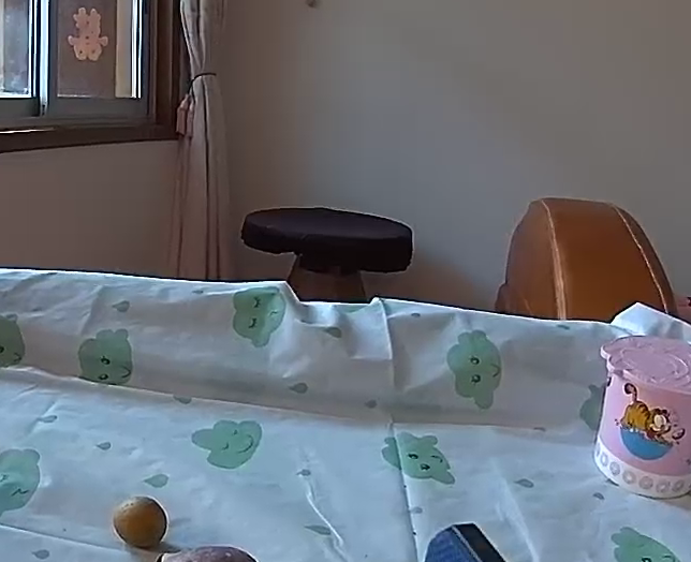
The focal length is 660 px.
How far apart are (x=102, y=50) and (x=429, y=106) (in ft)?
4.09

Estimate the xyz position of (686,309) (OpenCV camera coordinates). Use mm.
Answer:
(819, 46, 1411)

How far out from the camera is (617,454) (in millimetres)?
424

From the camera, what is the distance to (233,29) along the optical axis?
8.622 feet

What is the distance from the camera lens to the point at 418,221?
262.5cm

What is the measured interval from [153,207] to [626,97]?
186.9cm

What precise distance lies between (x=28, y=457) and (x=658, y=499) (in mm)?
419

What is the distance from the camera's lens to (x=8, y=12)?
5.456 feet

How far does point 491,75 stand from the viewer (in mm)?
2439

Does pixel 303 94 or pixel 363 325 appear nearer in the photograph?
pixel 363 325

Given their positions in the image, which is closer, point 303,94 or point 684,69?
point 684,69

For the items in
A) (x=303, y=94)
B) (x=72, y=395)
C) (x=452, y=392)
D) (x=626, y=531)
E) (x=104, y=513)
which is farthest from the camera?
(x=303, y=94)

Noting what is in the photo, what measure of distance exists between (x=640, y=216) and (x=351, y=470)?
7.667 feet

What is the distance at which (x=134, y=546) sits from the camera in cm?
29.3

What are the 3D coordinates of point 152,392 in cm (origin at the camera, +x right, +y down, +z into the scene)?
(-14.0, 8.1, 46.2)

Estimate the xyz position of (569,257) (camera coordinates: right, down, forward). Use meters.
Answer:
(0.497, -0.056, 1.393)

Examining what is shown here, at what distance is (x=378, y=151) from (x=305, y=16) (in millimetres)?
627

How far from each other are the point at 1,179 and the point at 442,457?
1589 mm

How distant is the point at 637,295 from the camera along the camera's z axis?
130.0 cm

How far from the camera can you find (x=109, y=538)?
11.68 inches

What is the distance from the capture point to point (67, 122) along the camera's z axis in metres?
1.91

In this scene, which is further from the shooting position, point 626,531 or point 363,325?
point 363,325

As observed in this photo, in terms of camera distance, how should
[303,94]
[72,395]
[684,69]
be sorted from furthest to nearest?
1. [303,94]
2. [684,69]
3. [72,395]
